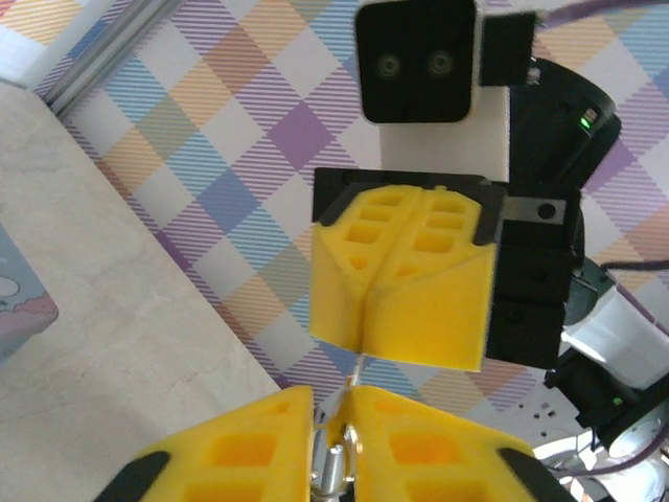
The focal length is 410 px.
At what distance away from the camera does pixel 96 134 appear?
76.1 centimetres

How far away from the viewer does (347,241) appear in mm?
114

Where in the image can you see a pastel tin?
(15, 298)

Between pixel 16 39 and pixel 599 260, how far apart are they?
38.67 inches

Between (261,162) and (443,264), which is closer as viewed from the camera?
(443,264)

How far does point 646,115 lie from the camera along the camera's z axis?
655 millimetres

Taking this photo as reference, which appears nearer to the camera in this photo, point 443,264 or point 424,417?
point 424,417

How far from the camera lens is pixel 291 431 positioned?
0.228 feet

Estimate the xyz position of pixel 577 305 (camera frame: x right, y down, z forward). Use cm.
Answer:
(17.1, 3.7, 28.0)

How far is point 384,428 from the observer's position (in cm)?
7.0

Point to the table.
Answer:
(115, 314)

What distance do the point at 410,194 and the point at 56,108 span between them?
2.711 feet

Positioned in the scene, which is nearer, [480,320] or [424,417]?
[424,417]

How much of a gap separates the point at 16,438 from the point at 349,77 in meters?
0.653

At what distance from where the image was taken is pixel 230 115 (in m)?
0.733

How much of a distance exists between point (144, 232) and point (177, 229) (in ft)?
0.302

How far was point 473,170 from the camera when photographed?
163mm

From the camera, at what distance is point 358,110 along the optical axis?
0.710 meters

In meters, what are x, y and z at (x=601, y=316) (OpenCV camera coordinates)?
(0.202, 0.047, 0.301)
